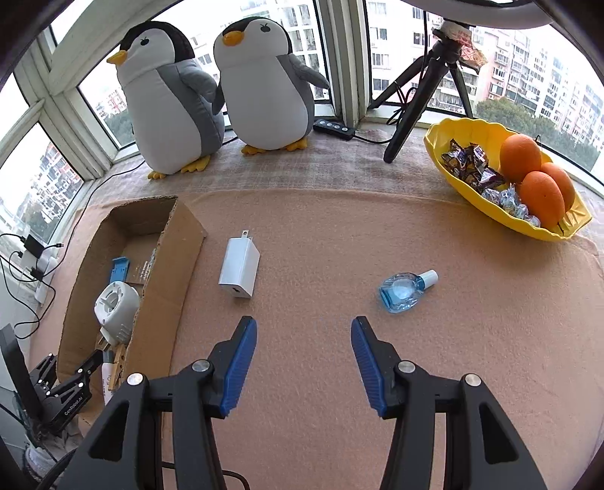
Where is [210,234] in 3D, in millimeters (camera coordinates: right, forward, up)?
(-112, 266, 33)

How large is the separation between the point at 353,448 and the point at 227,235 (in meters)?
0.25

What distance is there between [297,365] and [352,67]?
0.37m

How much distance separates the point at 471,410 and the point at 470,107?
1.319 ft

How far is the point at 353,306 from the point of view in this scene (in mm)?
198

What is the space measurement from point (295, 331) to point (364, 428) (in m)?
0.10

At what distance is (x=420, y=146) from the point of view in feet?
0.95

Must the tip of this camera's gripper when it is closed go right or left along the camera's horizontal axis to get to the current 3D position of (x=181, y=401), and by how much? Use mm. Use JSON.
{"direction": "left", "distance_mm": 39}

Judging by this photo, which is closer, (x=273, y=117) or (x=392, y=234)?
(x=392, y=234)

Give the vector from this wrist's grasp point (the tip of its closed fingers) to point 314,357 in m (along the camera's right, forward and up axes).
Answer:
(0.008, 0.053, -0.043)

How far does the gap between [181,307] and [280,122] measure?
263mm

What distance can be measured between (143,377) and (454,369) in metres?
0.21

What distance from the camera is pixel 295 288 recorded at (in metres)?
0.21

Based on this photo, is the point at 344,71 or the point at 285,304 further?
the point at 344,71

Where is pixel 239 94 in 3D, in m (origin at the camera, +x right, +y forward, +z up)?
(-0.086, 0.246, 0.225)

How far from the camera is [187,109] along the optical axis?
0.27 metres

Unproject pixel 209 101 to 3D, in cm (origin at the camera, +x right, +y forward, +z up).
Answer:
(-13.6, 26.0, 23.3)

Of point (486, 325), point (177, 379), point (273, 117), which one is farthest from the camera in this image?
point (273, 117)

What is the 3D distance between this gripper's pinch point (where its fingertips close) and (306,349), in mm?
69

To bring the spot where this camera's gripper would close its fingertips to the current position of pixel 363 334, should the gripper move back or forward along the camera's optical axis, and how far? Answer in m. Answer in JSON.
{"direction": "back", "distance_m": 0.032}

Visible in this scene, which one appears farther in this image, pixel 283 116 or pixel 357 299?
pixel 283 116

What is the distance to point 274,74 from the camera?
217 millimetres

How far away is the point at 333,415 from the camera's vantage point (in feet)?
0.51

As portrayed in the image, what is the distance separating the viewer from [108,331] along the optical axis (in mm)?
174

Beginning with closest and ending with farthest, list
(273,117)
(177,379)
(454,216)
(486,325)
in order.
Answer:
(177,379) → (486,325) → (454,216) → (273,117)

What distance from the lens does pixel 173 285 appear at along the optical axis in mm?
204

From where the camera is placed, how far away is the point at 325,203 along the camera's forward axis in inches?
10.10
